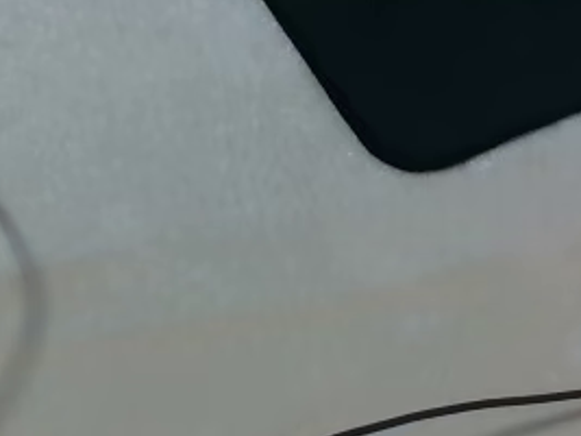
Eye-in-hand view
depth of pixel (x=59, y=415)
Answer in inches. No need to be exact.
14 in or so.

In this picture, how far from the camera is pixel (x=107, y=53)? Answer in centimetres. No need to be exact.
It's roughly 44 cm from the lens.

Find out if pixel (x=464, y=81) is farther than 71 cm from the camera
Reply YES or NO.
NO

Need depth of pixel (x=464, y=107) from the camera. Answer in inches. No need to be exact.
Maybe 17 in.

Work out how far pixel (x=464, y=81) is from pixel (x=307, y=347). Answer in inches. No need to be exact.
approx 4 in

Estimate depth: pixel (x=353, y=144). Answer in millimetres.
It's roughly 429 mm from the lens.

